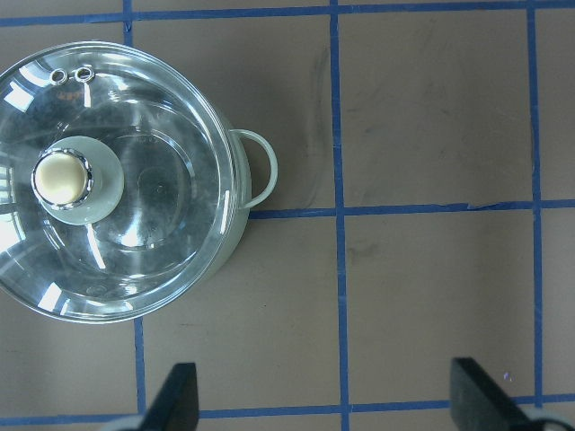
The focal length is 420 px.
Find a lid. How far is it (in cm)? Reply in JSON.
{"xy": [163, 206], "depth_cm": 44.7}
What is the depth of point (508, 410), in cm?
11.1
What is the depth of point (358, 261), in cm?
49.5
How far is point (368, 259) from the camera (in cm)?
49.5
